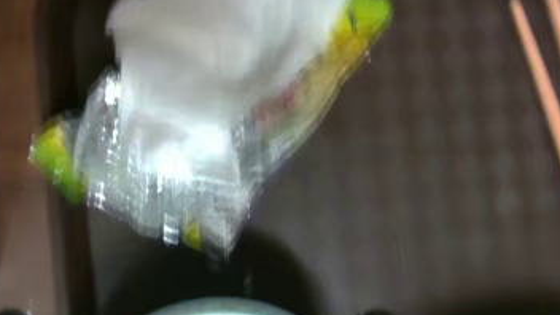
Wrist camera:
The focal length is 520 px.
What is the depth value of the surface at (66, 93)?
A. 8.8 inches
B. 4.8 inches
A.
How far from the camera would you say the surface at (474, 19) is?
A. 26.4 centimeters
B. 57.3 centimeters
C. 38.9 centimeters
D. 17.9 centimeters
A.
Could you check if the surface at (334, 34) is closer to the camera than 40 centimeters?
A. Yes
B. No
A.
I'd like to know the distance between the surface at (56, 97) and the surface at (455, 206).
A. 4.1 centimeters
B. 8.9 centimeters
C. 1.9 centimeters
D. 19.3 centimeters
D.
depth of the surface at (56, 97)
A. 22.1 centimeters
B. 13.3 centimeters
A.
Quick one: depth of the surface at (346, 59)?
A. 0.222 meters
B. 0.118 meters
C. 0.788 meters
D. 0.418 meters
A.
